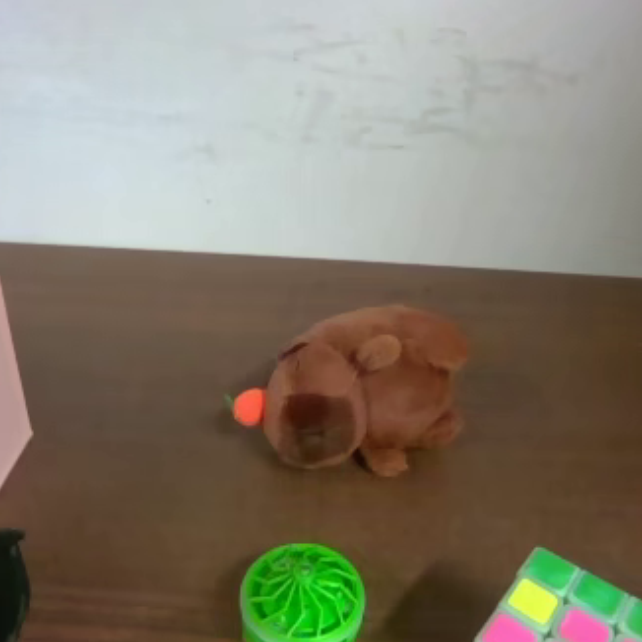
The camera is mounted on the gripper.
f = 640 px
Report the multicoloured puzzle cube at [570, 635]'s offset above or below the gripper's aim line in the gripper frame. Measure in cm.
Down 11.7 cm
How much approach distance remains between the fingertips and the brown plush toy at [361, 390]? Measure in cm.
About 22.4 cm
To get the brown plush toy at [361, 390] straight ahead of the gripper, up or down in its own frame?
Down
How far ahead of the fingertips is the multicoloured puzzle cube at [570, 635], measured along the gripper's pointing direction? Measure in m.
About 0.085 m
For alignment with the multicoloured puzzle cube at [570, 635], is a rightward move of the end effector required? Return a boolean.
True
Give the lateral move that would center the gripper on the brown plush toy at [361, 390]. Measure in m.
Right 0.012 m
